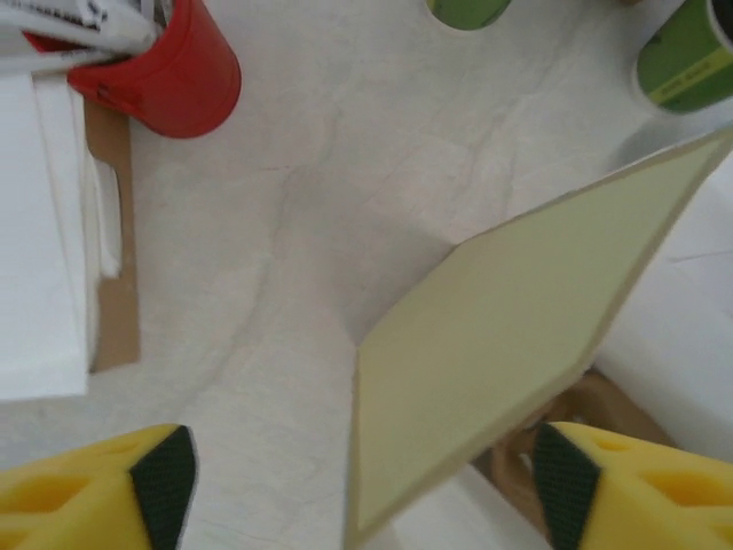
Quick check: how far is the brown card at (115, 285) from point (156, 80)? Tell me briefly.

As the crow flies, the brown card at (115, 285) to point (156, 80) is 0.140m.

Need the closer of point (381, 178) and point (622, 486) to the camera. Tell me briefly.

Comparing point (381, 178) and point (622, 486), the smaller distance from the camera belongs to point (622, 486).

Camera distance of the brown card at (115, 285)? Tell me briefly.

The camera is separated from the brown card at (115, 285) by 0.310m.

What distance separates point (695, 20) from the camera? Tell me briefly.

The distance from the camera to point (695, 20) is 0.260m.

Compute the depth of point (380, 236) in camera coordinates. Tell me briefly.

Along the camera's viewing axis, point (380, 236) is 0.346m out.

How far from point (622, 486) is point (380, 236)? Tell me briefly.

The Euclidean distance from point (380, 236) to point (622, 486) measures 0.290m.

